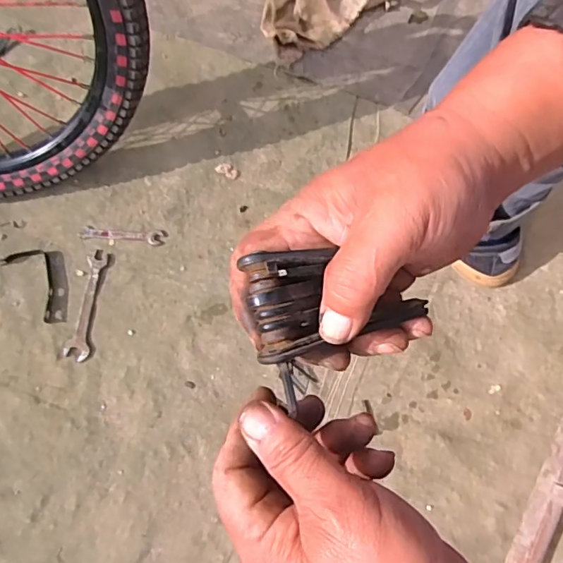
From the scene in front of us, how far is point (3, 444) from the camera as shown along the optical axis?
62.8cm

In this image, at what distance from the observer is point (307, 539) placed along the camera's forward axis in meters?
0.20

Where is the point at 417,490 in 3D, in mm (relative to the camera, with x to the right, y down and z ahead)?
(170, 263, 639)

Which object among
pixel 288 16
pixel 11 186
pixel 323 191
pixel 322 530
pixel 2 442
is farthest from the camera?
pixel 288 16

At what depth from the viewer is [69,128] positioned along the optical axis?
2.145 ft

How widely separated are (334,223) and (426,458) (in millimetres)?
514

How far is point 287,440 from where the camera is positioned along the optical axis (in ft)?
0.72

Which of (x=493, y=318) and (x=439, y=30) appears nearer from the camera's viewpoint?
(x=493, y=318)

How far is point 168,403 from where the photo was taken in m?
0.66

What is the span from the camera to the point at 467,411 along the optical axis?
66.5 centimetres

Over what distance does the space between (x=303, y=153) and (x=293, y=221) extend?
558 millimetres

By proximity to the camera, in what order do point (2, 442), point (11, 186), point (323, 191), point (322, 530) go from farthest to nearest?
point (11, 186) > point (2, 442) > point (323, 191) > point (322, 530)

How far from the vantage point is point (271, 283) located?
0.730 ft

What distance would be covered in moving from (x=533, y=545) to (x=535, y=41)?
0.58 m

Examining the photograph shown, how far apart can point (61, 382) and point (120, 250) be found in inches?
7.47

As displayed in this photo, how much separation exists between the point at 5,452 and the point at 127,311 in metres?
0.22

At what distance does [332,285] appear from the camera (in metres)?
0.21

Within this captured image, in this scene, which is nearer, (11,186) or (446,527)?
(446,527)

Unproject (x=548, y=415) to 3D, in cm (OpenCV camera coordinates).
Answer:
(34.6, 17.4, 65.9)

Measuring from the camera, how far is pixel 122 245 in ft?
2.32

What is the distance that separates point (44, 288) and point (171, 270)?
16.9cm

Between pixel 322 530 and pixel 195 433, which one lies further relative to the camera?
pixel 195 433

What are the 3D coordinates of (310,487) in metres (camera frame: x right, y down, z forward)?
(0.011, 0.083, 0.205)
